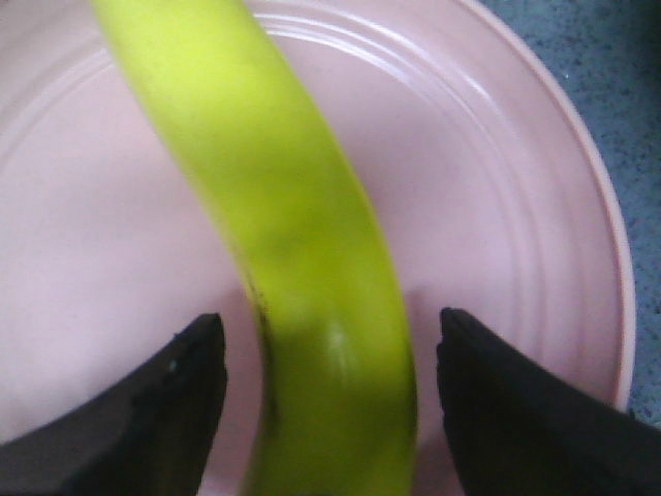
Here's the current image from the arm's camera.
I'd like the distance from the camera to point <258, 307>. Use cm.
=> 13.1
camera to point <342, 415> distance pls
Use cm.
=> 11.8
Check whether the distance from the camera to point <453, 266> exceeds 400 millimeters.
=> No
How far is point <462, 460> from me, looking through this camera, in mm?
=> 103
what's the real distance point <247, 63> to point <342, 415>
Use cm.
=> 8.6
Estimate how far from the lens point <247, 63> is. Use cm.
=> 12.4
